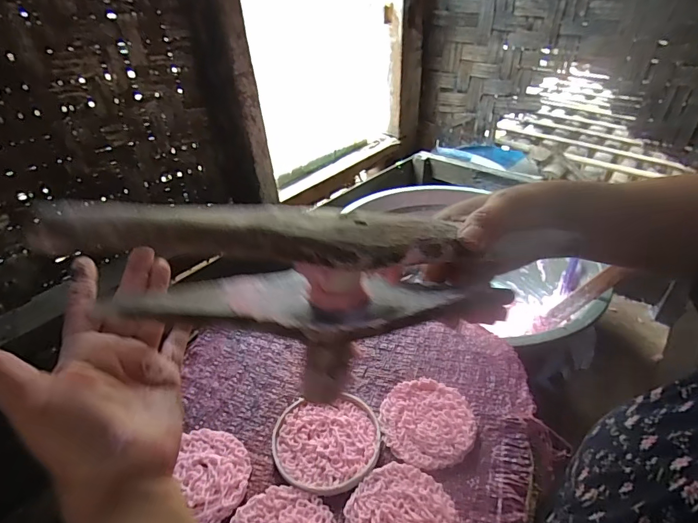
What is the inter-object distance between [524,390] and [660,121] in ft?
2.254

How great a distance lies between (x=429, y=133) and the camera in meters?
1.096

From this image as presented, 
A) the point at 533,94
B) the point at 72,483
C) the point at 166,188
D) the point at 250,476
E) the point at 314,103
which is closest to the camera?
the point at 72,483

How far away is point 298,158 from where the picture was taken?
187.9cm

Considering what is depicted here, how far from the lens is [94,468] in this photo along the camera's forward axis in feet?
0.674

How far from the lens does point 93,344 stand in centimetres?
24.4

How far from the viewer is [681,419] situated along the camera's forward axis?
240mm

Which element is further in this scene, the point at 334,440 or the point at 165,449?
the point at 334,440

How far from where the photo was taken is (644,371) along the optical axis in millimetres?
668

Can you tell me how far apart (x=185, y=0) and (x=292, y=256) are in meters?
0.562

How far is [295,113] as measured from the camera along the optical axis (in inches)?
66.89

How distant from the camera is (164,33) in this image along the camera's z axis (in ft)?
1.992

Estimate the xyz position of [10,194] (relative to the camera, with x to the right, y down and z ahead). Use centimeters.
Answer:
(-45.2, -9.0, 55.3)

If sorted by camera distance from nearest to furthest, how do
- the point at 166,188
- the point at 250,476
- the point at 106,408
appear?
the point at 106,408 < the point at 250,476 < the point at 166,188

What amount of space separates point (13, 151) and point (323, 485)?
567mm

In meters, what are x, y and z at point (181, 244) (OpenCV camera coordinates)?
(-0.085, -0.009, 0.210)

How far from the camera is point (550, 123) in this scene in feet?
3.775

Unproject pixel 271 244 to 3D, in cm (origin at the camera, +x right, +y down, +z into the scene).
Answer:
(-4.0, -0.9, 21.6)

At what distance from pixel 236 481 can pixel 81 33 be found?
576 mm

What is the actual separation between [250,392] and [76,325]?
0.178 metres

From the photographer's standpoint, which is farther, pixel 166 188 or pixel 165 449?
pixel 166 188

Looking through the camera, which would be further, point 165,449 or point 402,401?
point 402,401

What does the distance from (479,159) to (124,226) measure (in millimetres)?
966
